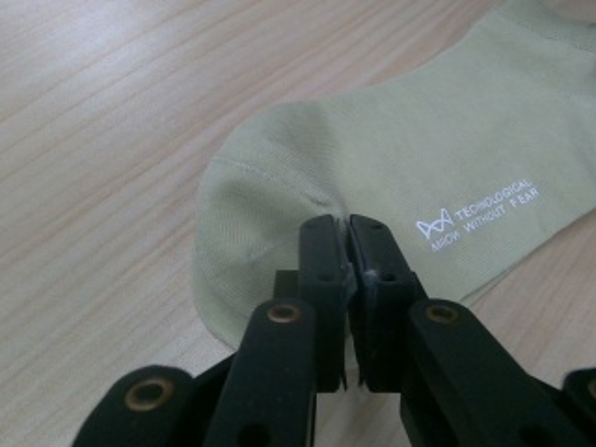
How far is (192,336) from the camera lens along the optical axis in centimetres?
11.3

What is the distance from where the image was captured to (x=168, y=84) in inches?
5.98

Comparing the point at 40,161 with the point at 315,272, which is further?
the point at 40,161

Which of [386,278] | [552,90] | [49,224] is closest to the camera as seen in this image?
[386,278]

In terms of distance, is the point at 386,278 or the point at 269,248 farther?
the point at 269,248

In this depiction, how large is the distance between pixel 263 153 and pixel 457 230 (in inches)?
2.31

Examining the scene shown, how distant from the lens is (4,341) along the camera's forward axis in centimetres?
11.2

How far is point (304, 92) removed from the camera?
0.504 feet

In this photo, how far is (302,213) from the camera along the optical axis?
0.109 meters

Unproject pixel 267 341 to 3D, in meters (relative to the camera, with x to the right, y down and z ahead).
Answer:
(-0.005, 0.019, 0.064)

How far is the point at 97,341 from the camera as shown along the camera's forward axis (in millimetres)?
113

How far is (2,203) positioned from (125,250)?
0.044m

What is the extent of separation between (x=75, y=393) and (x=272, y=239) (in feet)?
0.219

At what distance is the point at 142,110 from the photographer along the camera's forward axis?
147mm

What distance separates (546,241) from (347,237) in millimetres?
68

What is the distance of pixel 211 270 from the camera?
10.0 cm

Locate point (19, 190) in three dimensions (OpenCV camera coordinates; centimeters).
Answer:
(-9.0, -1.1, 13.1)
